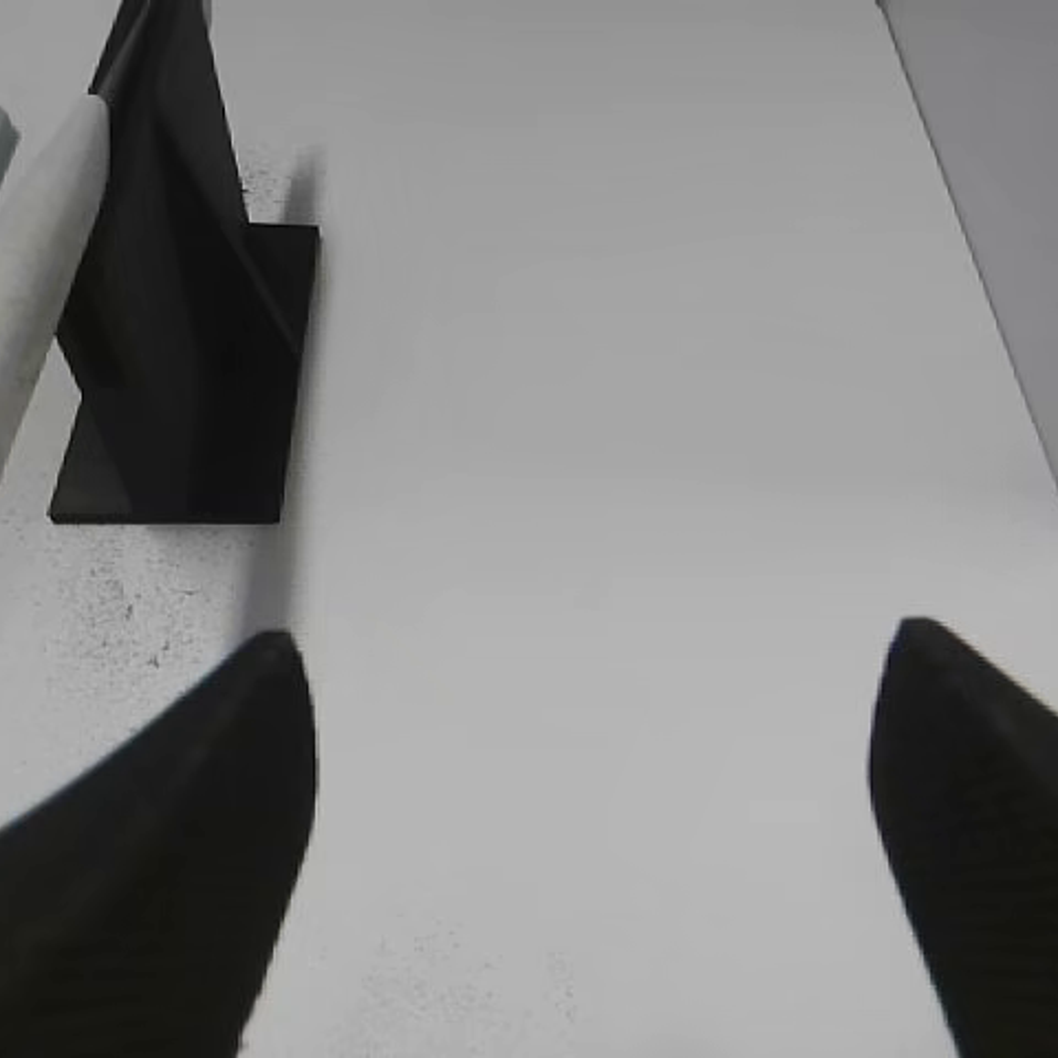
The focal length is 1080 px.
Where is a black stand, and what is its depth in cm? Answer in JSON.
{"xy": [184, 318], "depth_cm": 37.2}
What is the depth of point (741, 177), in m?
0.523
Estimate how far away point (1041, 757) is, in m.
0.088
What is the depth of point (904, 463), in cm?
43.2
